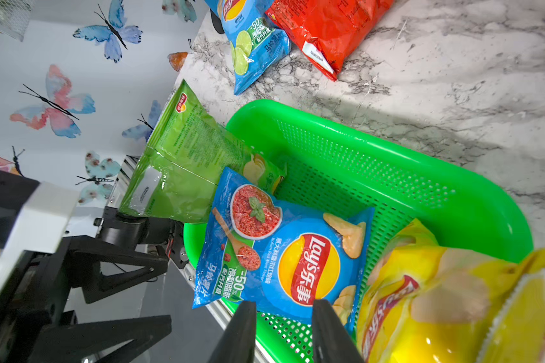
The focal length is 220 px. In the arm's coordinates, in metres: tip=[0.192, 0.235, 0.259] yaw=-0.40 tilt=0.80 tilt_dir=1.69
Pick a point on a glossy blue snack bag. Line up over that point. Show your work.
Glossy blue snack bag: pixel (284, 255)
Spot straight below the gripper: (347, 271)
Offset right in the image ≈ -0.059 m
Offset up in the image ≈ 0.016 m
Image right, in the arm's axes = (cos(yaw), sin(yaw)) = (cos(-0.40), sin(-0.40)) = (0.921, -0.389)
Image up, in the arm's axes = (-sin(yaw), cos(yaw)) = (0.389, 0.921)
Move = offset right · image right + offset up · image up = -0.059 · (0.921, -0.389) + 0.016 · (0.389, 0.921) = (-0.048, 0.038) m
New position = tip + move = (0.192, 0.235) + (-0.048, 0.038) = (0.144, 0.273) m
Distance to move = √((-0.048)² + 0.038²) = 0.061 m
Lined up to begin with (within 0.02 m)? 0.061 ≥ 0.02, so no
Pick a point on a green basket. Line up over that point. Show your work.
Green basket: pixel (351, 172)
Spot straight below the gripper: (347, 271)
Offset right in the image ≈ -0.001 m
Offset up in the image ≈ 0.126 m
Image right, in the arm's axes = (cos(yaw), sin(yaw)) = (cos(-0.40), sin(-0.40)) = (0.921, -0.389)
Image up, in the arm's axes = (-sin(yaw), cos(yaw)) = (0.389, 0.921)
Move = offset right · image right + offset up · image up = -0.001 · (0.921, -0.389) + 0.126 · (0.389, 0.921) = (0.048, 0.116) m
New position = tip + move = (0.192, 0.235) + (0.048, 0.116) = (0.240, 0.351) m
Distance to move = √(0.048² + 0.116²) = 0.126 m
Lined up to begin with (within 0.02 m)? 0.126 ≥ 0.02, so no
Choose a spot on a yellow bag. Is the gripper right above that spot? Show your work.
Yellow bag: pixel (454, 322)
Spot straight below the gripper: (347, 271)
Offset right in the image ≈ 0.071 m
Offset up in the image ≈ -0.007 m
Image right, in the arm's axes = (cos(yaw), sin(yaw)) = (cos(-0.40), sin(-0.40)) = (0.921, -0.389)
Image up, in the arm's axes = (-sin(yaw), cos(yaw)) = (0.389, 0.921)
Move = offset right · image right + offset up · image up = 0.071 · (0.921, -0.389) + (-0.007) · (0.389, 0.921) = (0.063, -0.034) m
New position = tip + move = (0.192, 0.235) + (0.063, -0.034) = (0.255, 0.201) m
Distance to move = √(0.063² + (-0.034)²) = 0.072 m
Lined up (within 0.02 m)? 0.072 ≥ 0.02, so no
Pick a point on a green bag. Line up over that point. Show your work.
Green bag: pixel (192, 146)
Spot straight below the gripper: (347, 271)
Offset right in the image ≈ -0.160 m
Offset up in the image ≈ 0.132 m
Image right, in the arm's axes = (cos(yaw), sin(yaw)) = (cos(-0.40), sin(-0.40)) = (0.921, -0.389)
Image up, in the arm's axes = (-sin(yaw), cos(yaw)) = (0.389, 0.921)
Move = offset right · image right + offset up · image up = -0.160 · (0.921, -0.389) + 0.132 · (0.389, 0.921) = (-0.096, 0.184) m
New position = tip + move = (0.192, 0.235) + (-0.096, 0.184) = (0.096, 0.419) m
Distance to move = √((-0.096)² + 0.184²) = 0.208 m
Lined up to begin with (within 0.02 m)? 0.208 ≥ 0.02, so no
